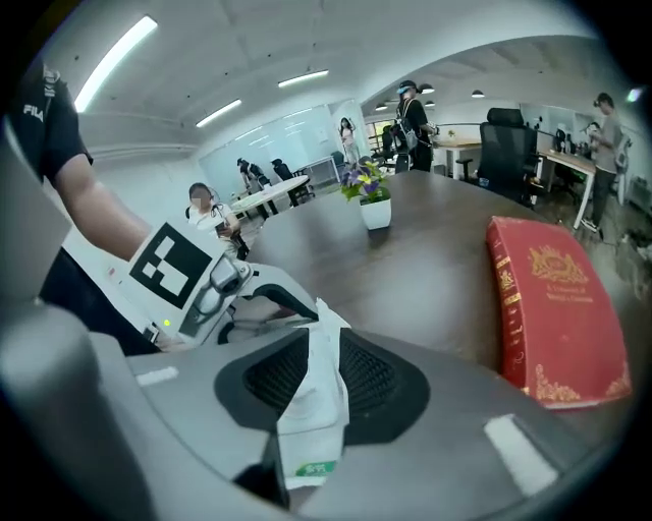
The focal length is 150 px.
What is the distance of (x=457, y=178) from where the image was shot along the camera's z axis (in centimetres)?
136.8

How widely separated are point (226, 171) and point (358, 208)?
547.5 centimetres

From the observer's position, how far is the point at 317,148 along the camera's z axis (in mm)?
4294

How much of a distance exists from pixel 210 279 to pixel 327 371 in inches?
5.60

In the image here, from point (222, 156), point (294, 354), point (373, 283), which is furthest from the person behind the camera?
point (222, 156)

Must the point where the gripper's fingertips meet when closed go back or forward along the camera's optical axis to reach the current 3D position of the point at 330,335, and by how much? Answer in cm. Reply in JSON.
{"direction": "forward", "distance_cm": 5.7}

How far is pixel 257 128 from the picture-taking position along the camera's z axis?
366.9 cm

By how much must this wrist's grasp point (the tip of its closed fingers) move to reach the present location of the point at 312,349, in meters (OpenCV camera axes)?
(-0.008, 0.050, 0.045)

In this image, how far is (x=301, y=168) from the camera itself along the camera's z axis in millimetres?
4309

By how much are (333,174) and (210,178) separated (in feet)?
13.362

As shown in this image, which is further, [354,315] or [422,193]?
[422,193]

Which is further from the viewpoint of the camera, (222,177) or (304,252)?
(222,177)

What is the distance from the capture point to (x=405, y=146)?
1567 mm

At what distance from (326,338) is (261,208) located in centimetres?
184.7

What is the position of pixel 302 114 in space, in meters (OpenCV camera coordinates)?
(-0.739, -4.286, 3.690)

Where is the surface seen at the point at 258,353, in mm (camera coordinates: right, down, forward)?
(-34, 50, 66)

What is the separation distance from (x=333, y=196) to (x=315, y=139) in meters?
4.845

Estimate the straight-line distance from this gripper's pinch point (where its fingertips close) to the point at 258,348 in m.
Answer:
0.047

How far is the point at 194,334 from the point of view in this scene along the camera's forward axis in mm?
115

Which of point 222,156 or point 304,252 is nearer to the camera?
point 304,252

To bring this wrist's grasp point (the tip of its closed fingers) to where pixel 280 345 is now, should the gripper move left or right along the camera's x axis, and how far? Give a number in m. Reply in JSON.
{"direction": "left", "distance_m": 0.018}

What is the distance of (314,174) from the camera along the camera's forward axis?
14.695 feet

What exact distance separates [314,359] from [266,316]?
0.477ft

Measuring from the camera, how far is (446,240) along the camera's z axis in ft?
0.826

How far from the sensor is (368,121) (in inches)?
153.71

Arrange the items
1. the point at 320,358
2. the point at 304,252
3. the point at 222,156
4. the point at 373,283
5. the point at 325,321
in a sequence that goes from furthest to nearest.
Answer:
the point at 222,156 > the point at 304,252 > the point at 373,283 > the point at 325,321 > the point at 320,358

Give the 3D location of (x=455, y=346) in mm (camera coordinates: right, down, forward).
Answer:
(144, 102, 126)
